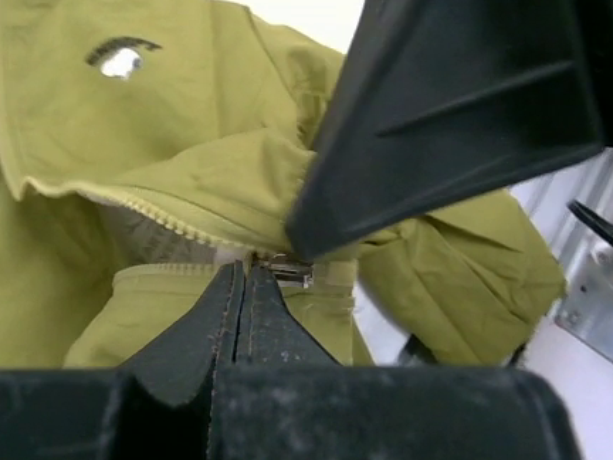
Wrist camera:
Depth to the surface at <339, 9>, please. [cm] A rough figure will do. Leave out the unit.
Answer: 55
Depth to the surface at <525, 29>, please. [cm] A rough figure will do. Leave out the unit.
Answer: 14
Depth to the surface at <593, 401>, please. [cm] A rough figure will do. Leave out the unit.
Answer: 45
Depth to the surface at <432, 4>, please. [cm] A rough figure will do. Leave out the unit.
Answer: 13
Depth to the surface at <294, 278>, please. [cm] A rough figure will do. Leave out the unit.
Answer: 16
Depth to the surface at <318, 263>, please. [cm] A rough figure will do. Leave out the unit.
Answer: 16
